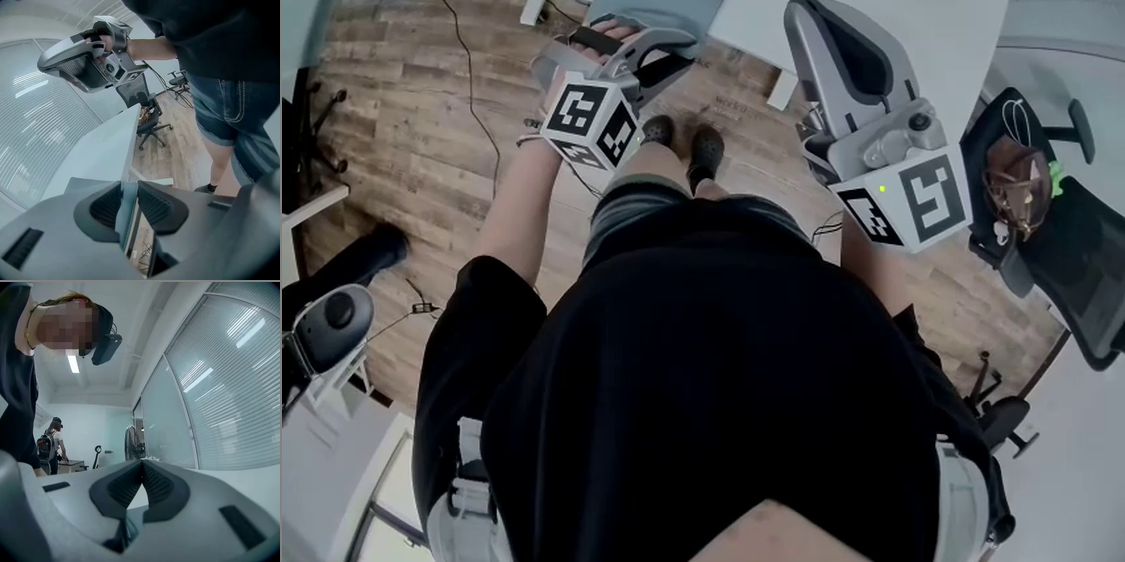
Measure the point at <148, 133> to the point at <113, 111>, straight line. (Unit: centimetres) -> 66.5 centimetres
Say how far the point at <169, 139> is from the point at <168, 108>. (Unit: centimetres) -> 97.2 centimetres
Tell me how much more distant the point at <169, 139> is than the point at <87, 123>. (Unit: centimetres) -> 44.0 centimetres
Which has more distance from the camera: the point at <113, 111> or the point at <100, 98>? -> the point at <113, 111>
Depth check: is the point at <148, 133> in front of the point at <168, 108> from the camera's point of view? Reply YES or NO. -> YES
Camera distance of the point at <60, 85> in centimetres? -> 50.4 centimetres
